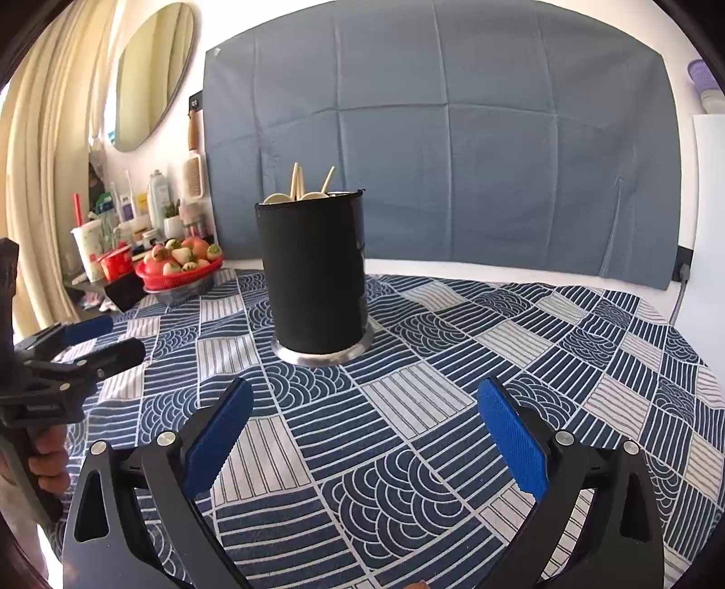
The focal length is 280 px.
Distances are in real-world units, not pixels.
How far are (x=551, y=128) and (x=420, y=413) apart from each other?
0.519 m

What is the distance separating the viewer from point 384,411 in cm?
21.6

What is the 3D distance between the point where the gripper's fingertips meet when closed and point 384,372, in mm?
137

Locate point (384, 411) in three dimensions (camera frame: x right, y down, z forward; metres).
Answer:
(0.019, 0.089, 0.216)

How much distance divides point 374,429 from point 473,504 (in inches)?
3.75

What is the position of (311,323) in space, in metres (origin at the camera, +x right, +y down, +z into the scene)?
(-0.047, 0.021, 0.261)

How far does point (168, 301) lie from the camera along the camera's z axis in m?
0.405

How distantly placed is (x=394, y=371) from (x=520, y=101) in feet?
1.649

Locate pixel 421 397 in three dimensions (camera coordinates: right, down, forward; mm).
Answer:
(52, 82, 228)

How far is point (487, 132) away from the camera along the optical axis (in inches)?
15.35

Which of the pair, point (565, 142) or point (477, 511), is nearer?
point (477, 511)

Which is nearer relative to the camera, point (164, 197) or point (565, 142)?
point (565, 142)

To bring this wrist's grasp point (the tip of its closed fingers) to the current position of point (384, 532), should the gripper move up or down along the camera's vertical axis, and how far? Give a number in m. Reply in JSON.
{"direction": "down", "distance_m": 0.099}

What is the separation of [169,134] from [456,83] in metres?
0.762

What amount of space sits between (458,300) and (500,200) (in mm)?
217

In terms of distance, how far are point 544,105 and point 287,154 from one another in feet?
1.718

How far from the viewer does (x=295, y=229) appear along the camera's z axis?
0.222 metres

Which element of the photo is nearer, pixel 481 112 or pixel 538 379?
pixel 538 379

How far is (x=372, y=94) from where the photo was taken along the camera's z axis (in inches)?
16.32

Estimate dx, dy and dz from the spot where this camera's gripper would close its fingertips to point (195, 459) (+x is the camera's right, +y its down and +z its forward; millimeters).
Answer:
(-49, 9, -69)

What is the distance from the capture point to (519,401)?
206 mm

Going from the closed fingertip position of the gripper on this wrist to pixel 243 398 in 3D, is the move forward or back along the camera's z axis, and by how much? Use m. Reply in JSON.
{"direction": "back", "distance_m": 0.029}

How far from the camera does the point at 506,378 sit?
0.774 ft

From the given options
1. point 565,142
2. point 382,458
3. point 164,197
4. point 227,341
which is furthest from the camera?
point 164,197

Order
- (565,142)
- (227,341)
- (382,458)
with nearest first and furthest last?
(382,458) → (227,341) → (565,142)

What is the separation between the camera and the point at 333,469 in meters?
0.167

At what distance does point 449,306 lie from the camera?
37.9 centimetres
